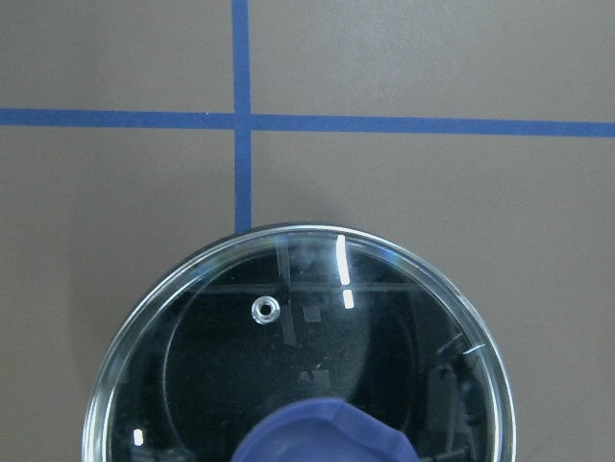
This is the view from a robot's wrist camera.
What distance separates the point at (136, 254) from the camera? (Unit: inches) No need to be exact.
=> 10
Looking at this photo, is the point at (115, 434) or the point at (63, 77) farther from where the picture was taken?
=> point at (63, 77)
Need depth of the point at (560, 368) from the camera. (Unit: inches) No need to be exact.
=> 11
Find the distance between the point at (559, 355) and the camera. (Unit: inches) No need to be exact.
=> 11
